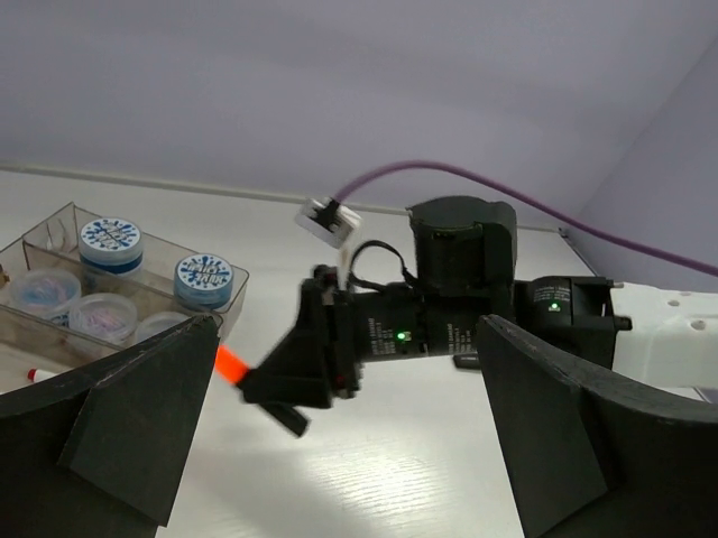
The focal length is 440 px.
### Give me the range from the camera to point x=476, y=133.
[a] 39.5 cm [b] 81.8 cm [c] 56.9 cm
[b] 81.8 cm

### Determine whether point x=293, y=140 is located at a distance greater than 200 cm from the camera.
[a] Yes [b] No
[b] No

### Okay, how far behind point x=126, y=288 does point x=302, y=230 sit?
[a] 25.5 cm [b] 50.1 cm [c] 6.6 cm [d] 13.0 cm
[a] 25.5 cm

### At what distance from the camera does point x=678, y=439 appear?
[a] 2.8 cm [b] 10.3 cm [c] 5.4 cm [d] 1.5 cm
[c] 5.4 cm

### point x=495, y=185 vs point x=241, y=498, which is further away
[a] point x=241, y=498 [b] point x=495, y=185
[b] point x=495, y=185

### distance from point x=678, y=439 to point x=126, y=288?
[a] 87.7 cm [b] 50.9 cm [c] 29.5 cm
[b] 50.9 cm

